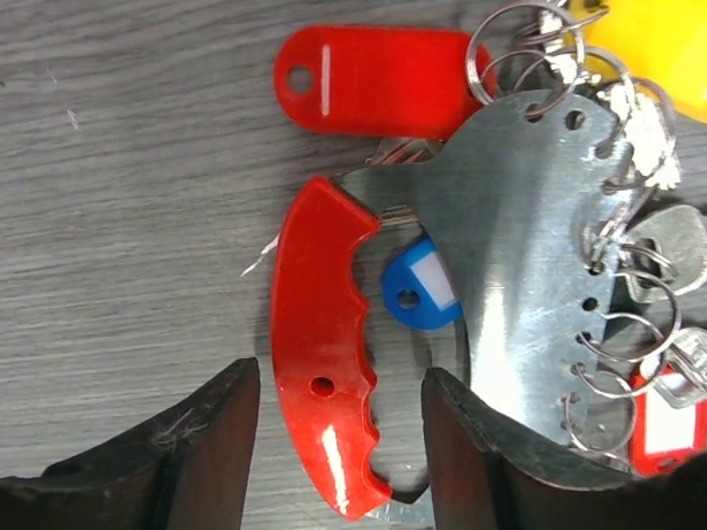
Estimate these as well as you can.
### Would the red-tagged key near (348, 79) have a smaller row number than the silver key near (687, 236) in an image array where row 0 is the top?
a. no
b. yes
b. yes

### If some code reports x(the red-tagged key near (348, 79)) < x(the silver key near (687, 236)) for this photo, which way across the image, left or right, does its x-axis run?
a. right
b. left
a. right

### If this image were rotated 180 degrees, on which side of the red-tagged key near (348, 79) would the silver key near (687, 236) be, left or right?
a. right
b. left
b. left

